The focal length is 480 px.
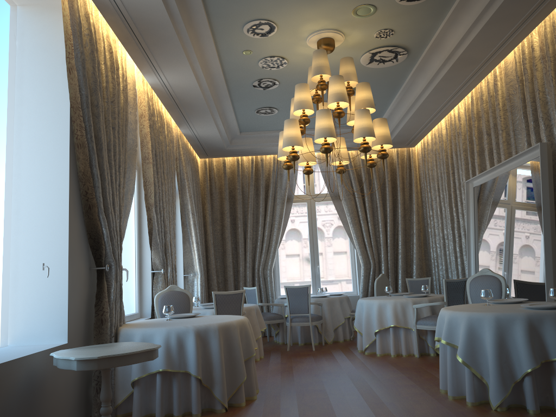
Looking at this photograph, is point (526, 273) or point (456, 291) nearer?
point (526, 273)

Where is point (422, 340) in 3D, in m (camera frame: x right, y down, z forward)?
(2.17, 1.97, 7.22)

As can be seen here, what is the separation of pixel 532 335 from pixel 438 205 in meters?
5.94

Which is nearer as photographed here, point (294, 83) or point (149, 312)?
point (149, 312)

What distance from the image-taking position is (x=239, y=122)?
9524 millimetres

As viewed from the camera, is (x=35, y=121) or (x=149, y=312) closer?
(x=35, y=121)

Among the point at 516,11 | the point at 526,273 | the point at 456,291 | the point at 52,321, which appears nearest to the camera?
the point at 52,321

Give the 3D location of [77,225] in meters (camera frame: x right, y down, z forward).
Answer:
(-1.94, 0.17, 4.67)

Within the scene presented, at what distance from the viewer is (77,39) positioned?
465cm

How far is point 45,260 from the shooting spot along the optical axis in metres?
4.42

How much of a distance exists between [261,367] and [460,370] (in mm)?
3012

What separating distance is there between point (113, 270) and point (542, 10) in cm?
549

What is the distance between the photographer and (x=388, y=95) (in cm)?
849

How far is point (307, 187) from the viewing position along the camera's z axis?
1145 cm

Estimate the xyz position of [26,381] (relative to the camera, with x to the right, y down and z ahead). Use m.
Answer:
(-1.88, 1.30, 3.61)

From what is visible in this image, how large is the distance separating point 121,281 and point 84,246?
559mm

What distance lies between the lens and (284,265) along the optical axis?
57.6 ft

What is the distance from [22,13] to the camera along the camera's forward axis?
477cm

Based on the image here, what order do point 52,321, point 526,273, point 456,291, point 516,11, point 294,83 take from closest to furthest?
point 52,321 < point 516,11 < point 526,273 < point 456,291 < point 294,83

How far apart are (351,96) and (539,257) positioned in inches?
119

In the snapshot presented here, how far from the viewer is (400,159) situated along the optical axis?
11.1 meters

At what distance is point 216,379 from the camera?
4633mm

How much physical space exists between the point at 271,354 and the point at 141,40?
520 centimetres
